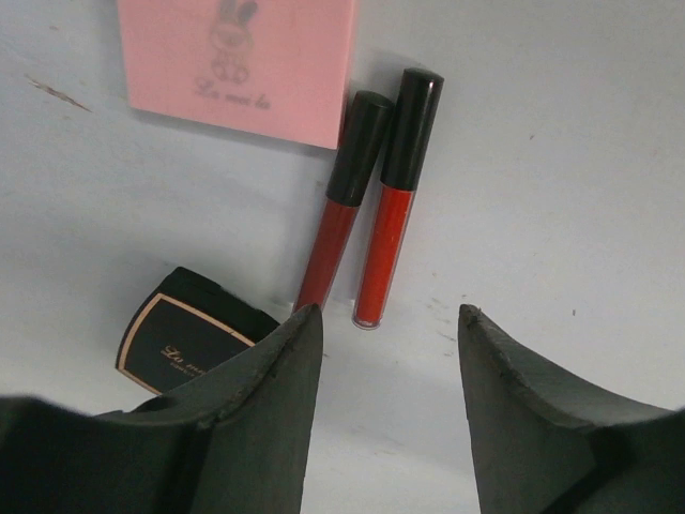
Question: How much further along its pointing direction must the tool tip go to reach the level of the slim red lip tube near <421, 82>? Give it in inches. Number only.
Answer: 2.1

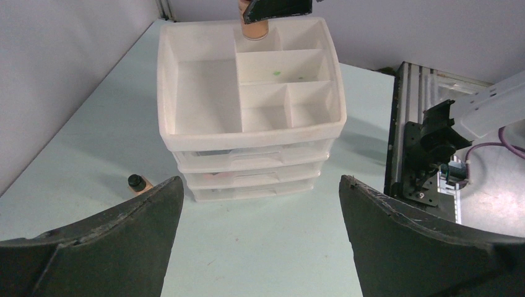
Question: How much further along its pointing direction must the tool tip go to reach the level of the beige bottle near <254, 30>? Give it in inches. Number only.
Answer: 10.0

